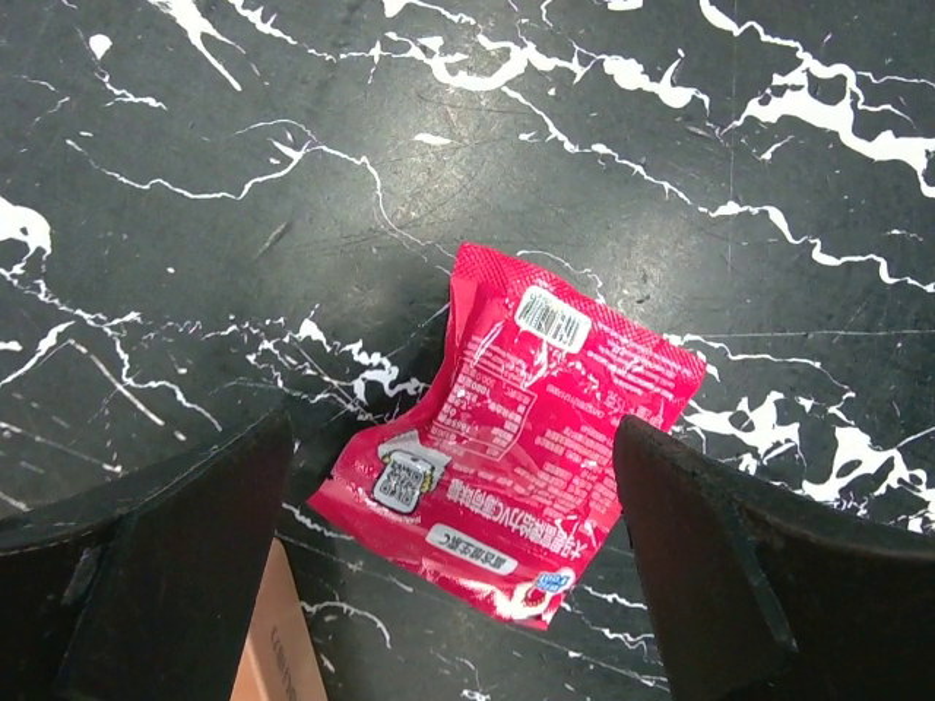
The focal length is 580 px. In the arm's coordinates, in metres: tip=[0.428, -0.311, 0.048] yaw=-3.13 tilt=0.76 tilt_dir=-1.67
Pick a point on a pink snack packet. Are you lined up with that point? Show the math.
Pink snack packet: at (485, 489)
Spot straight below the gripper: (445, 414)
Offset right in the picture ≈ 0.013 m
Offset up in the picture ≈ -0.026 m
Picture right, in the arm's axes = (cos(yaw), sin(yaw)) = (cos(-3.13), sin(-3.13)) = (-1.000, -0.012)
Picture up, in the arm's axes = (-sin(yaw), cos(yaw)) = (0.012, -1.000)
Move = offset right × picture right + offset up × picture up = 0.013 × (-1.000, -0.012) + (-0.026) × (0.012, -1.000) = (-0.013, 0.026) m
Target = tip + move = (0.428, -0.311) + (-0.013, 0.026) = (0.415, -0.285) m
Length of the move = √((-0.013)² + 0.026²) = 0.029 m
Lined up (within 0.02 m)? 0.029 ≥ 0.02, so no
